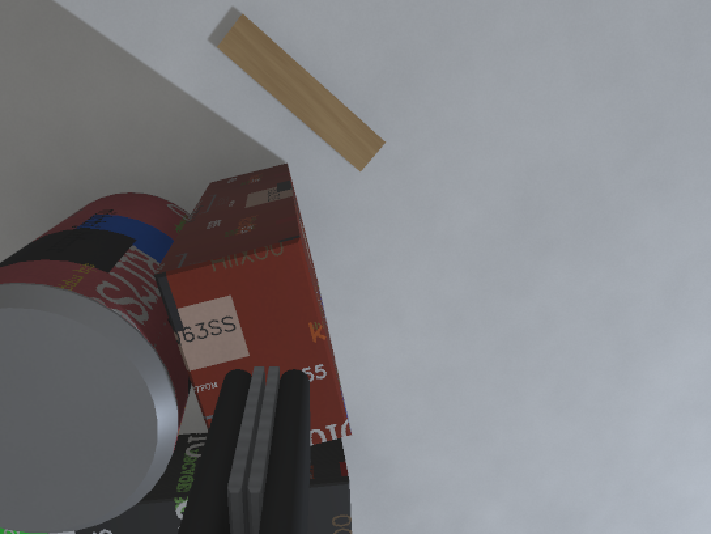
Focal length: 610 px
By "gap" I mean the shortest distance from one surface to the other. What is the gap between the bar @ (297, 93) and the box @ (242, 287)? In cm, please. approximately 1.6 cm
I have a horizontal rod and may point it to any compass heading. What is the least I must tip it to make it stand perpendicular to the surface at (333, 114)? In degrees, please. approximately 90 degrees
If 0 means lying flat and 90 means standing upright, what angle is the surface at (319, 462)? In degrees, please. approximately 90 degrees
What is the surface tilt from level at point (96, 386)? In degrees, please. approximately 0 degrees
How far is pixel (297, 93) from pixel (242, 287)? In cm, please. approximately 12.8 cm
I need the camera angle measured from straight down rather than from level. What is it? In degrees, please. approximately 19 degrees
